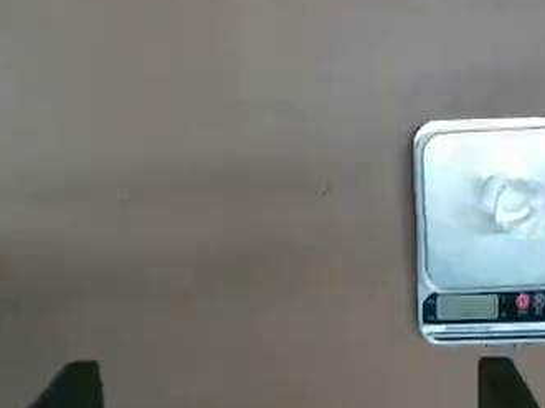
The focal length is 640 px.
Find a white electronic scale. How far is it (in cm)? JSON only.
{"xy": [501, 265], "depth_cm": 56.2}
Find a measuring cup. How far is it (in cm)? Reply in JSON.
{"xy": [517, 205], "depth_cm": 55.5}
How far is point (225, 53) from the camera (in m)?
0.59
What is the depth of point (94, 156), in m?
0.60
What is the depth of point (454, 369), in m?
0.60
